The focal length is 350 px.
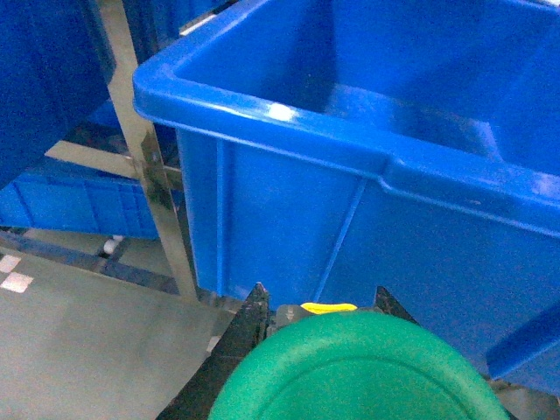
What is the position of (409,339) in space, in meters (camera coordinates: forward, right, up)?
(0.064, 0.023, -0.023)

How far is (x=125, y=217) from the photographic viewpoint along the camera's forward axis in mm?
758

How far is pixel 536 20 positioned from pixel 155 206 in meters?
0.574

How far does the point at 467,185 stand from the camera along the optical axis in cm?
13.4

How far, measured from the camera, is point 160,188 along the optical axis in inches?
16.24

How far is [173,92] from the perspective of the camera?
14.8cm

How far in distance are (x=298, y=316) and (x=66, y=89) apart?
1.283ft

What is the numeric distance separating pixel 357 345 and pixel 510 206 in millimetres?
106

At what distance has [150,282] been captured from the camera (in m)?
0.738

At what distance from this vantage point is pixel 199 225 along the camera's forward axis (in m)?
0.218

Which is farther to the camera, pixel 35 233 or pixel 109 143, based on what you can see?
pixel 35 233

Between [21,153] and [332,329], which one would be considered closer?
[332,329]

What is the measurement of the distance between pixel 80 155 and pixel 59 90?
0.240 feet

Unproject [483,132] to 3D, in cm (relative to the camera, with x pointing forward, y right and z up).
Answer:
(56.1, 31.7, 13.5)

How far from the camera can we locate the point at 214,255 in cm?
23.4

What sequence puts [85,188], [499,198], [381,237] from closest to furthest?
[499,198], [381,237], [85,188]

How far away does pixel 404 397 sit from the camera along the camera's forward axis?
0.059m
